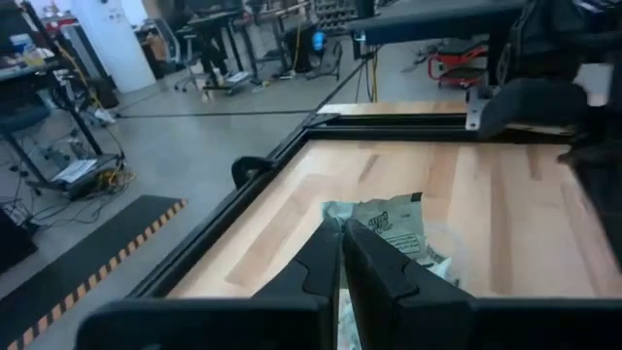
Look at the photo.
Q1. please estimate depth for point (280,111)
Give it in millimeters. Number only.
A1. 3259

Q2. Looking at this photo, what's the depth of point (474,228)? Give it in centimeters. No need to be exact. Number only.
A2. 34

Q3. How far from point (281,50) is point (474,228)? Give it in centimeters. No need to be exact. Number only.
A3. 408

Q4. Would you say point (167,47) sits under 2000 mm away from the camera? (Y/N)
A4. N

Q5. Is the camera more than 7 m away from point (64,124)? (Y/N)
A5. N

